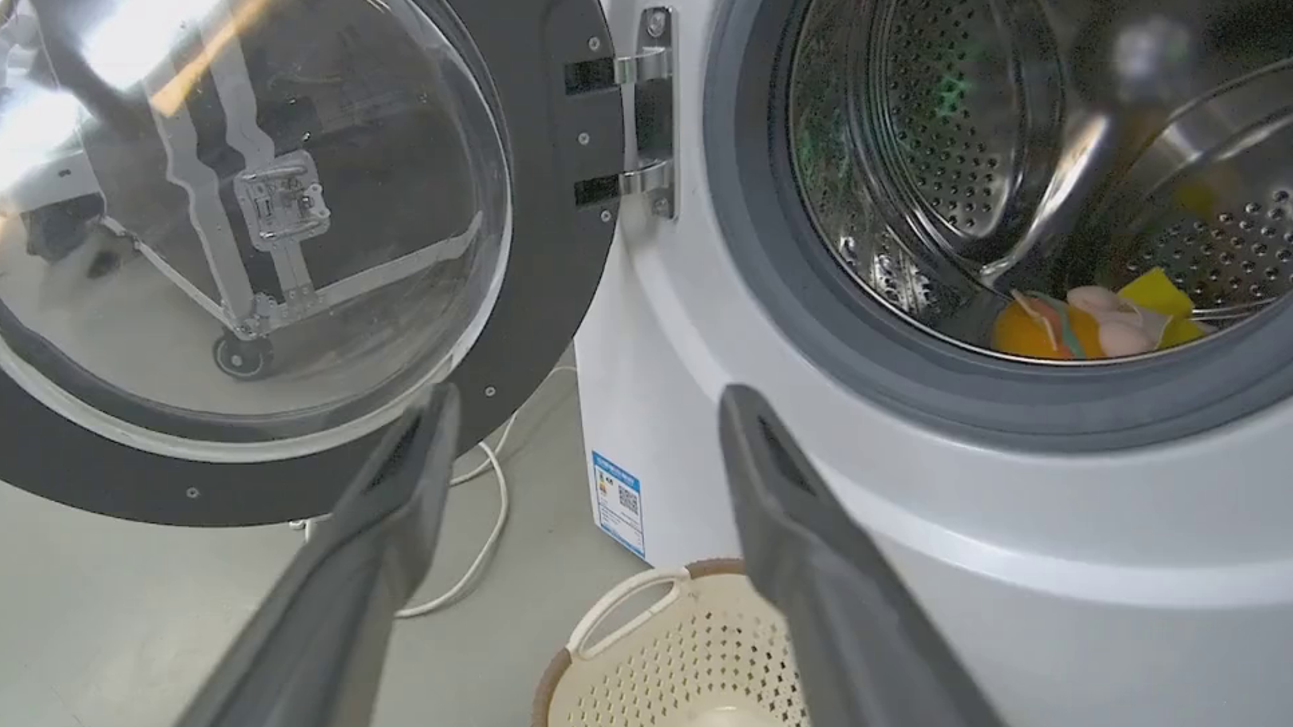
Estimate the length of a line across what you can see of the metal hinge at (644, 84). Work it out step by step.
Physical size ~ 12.1 cm
Endpoints: (644, 11), (645, 197)
Size in pixels = sqrt((645 - 644)**2 + (197 - 11)**2) = 186 px
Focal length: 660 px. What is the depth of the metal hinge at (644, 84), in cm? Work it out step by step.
Depth = focal length * physical size / size in pixels = 660 * 12.1 / 186 = 42.9 cm
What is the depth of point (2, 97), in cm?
29.8
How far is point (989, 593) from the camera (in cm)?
38.7
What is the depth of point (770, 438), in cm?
9.5
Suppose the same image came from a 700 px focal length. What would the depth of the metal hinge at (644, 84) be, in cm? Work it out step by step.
Depth = focal length * physical size / size in pixels = 700 * 12.1 / 186 = 45.5 cm
